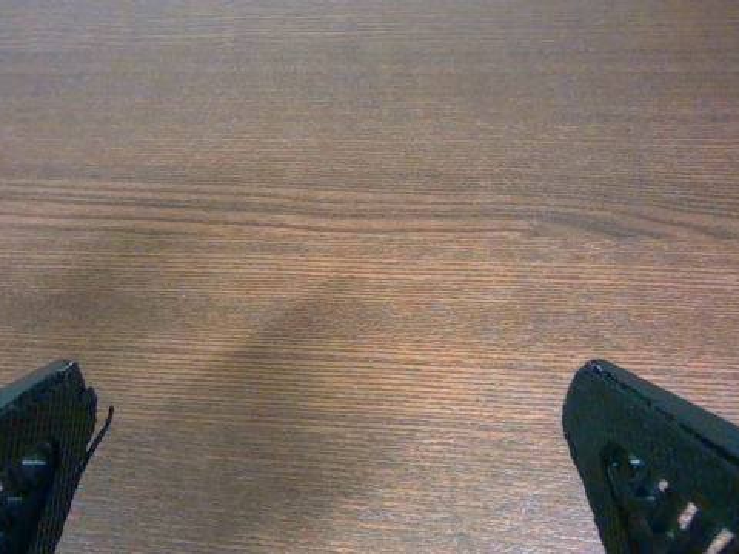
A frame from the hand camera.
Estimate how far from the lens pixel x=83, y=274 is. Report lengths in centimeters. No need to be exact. approximately 25 cm
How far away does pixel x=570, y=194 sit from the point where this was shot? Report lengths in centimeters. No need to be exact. approximately 28 cm
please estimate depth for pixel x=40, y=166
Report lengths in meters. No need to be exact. approximately 0.29 m
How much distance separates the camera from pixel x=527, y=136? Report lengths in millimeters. approximately 306 mm
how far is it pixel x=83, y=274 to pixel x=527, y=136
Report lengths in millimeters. approximately 263 mm
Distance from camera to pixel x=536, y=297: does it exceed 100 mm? yes
